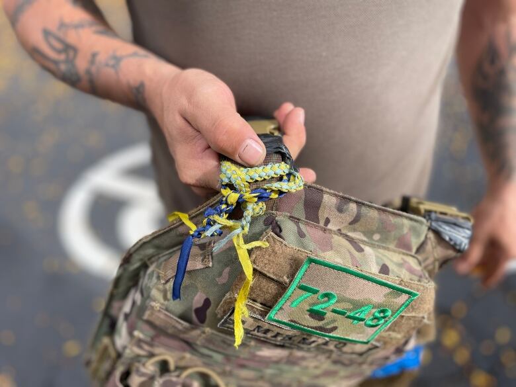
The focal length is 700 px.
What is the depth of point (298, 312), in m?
0.431
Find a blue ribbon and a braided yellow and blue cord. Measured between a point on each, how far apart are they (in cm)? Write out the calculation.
Blue ribbon: pixel (213, 231), depth: about 41.3 cm
Braided yellow and blue cord: pixel (240, 225), depth: about 40.9 cm
Offset across the image: about 1.7 cm
Depth offset = 41.3 - 40.9 = 0.4 cm
Total distance = sqrt(offset across the image^2 + depth offset^2) = sqrt(1.7^2 + 0.4^2) = 1.7 cm
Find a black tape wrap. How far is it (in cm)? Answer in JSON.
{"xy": [278, 148], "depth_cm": 42.5}
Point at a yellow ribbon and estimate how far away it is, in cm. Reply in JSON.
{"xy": [246, 282], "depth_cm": 41.1}
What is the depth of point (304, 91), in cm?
50.7
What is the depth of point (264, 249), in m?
0.411
